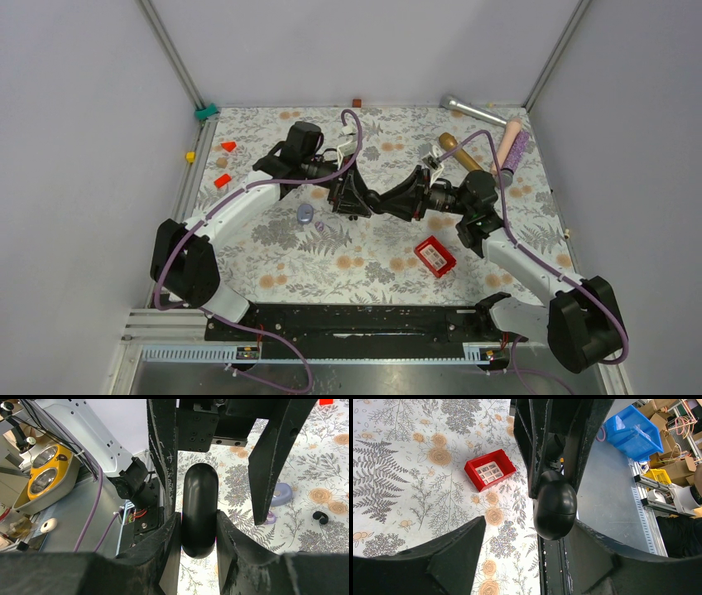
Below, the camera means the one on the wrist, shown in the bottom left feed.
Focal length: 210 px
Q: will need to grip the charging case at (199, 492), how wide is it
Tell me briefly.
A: It measures about 2.3 centimeters.
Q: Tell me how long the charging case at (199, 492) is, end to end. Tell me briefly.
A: My estimate is 6.4 centimeters.
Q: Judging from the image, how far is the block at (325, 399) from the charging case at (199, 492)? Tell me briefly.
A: I get 64.6 centimeters.
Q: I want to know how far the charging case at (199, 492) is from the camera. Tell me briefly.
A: Its depth is about 13.6 centimeters.
